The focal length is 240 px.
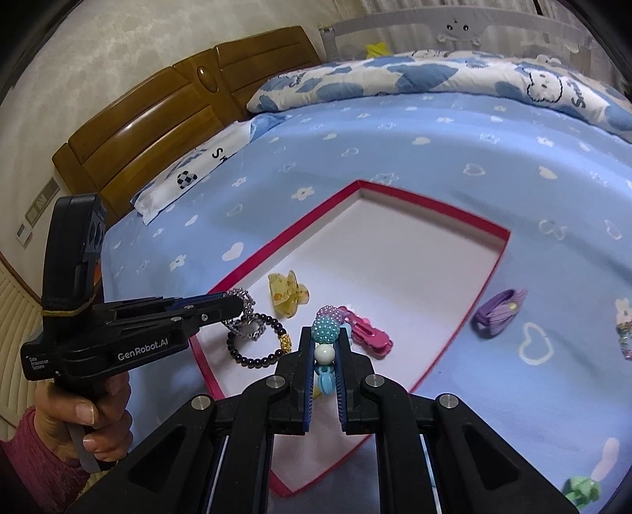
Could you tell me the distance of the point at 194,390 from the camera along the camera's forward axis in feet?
0.661

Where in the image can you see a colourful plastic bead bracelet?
[326,332]

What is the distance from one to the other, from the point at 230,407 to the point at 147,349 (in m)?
0.070

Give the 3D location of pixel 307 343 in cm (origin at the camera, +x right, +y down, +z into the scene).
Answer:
(-0.6, 3.1, 10.2)

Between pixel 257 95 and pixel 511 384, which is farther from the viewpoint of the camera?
pixel 257 95

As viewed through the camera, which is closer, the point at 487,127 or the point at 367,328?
the point at 367,328

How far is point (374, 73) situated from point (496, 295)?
97.3 cm

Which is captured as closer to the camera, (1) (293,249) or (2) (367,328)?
(2) (367,328)

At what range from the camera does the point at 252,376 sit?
0.647 feet

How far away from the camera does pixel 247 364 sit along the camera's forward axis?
0.663 feet

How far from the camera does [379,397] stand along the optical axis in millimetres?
69

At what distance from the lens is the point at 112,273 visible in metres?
0.500

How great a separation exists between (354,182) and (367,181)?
0.060ft

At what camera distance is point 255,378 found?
0.194 meters

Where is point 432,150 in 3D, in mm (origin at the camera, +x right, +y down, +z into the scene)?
(197, -212, 358)

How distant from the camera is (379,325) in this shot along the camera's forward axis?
0.644 ft

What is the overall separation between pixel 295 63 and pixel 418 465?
1.824 metres

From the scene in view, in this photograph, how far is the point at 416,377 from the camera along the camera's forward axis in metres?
0.156
